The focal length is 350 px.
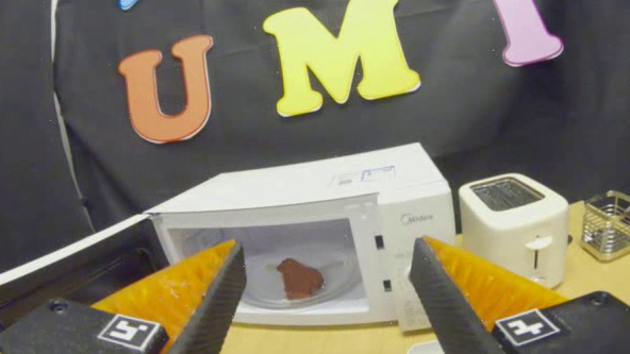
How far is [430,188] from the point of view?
36.9 centimetres

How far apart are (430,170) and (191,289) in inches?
16.03

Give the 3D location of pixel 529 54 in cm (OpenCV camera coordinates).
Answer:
(54.1, -31.6, 68.0)

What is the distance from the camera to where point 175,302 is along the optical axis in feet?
0.330

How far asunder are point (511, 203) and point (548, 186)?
0.439m

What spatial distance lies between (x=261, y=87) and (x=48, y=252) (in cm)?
88.2

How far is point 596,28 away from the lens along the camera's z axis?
23.61 inches

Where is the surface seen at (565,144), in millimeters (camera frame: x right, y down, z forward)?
(644, -59, 710)

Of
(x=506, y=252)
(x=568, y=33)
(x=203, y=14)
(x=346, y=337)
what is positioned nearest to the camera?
(x=506, y=252)

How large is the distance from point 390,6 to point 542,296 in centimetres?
84.6

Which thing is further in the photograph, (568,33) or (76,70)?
(76,70)

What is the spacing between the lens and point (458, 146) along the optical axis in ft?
2.569

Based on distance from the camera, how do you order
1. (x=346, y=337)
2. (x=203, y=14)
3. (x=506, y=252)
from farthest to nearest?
1. (x=203, y=14)
2. (x=346, y=337)
3. (x=506, y=252)

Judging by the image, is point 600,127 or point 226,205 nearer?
point 226,205

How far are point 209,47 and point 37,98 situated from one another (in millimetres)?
620

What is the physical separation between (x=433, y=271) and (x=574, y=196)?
887 mm

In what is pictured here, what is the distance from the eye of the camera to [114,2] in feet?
2.790

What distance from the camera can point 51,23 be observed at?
850mm

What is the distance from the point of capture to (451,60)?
28.98 inches

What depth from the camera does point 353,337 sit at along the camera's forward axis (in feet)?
1.496

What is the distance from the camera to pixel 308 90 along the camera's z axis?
0.821m

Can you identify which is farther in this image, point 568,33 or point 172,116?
point 172,116

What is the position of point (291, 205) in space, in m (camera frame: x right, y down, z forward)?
(-0.030, 0.042, 0.427)
